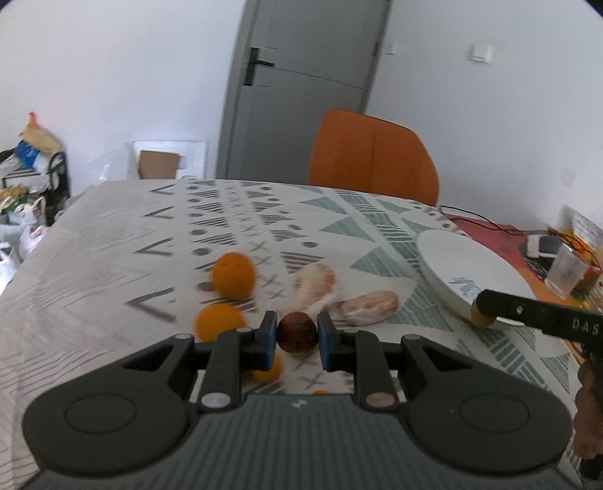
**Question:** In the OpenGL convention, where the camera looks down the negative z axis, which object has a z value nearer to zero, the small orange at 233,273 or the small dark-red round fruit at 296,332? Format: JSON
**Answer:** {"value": "the small dark-red round fruit"}

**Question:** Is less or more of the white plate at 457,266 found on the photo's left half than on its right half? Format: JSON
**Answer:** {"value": "less"}

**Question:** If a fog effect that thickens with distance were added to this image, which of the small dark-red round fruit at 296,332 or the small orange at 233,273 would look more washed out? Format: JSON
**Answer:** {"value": "the small orange"}

